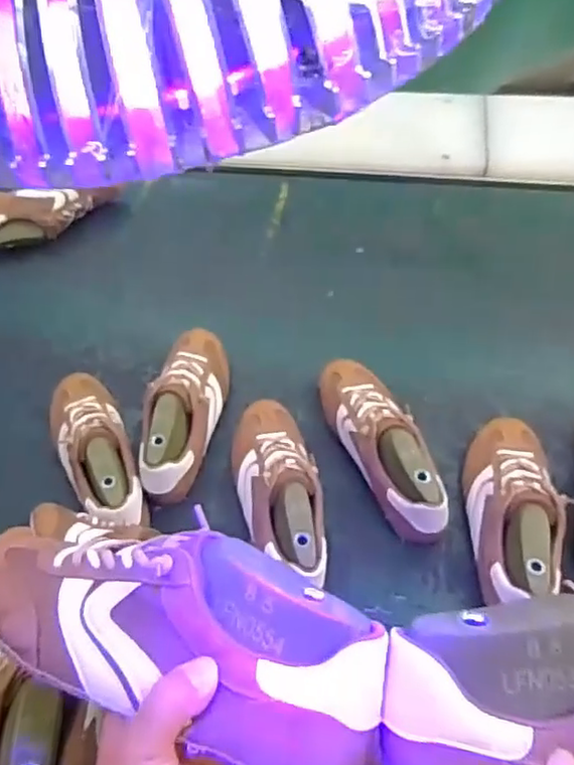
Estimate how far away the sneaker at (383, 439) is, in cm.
77.7
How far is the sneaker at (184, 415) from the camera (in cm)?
81.9
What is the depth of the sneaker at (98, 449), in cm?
78.5
